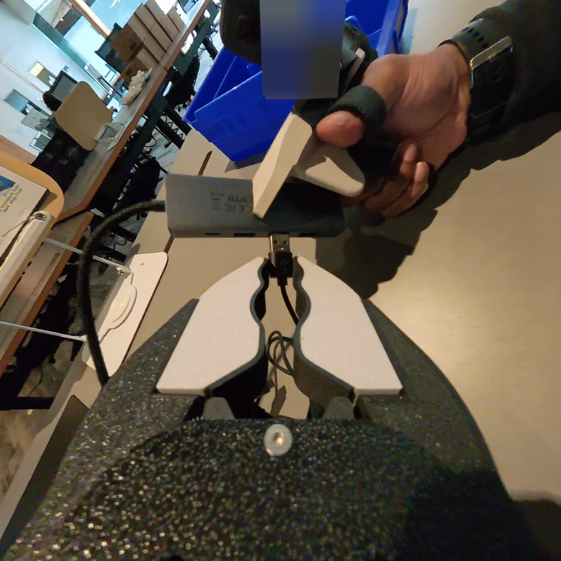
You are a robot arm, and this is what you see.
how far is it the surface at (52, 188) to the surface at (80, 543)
541 millimetres
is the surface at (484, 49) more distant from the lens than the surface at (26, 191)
Nope
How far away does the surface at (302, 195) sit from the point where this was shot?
149 millimetres
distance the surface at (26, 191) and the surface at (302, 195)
481 millimetres
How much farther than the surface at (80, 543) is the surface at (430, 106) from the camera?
117 millimetres
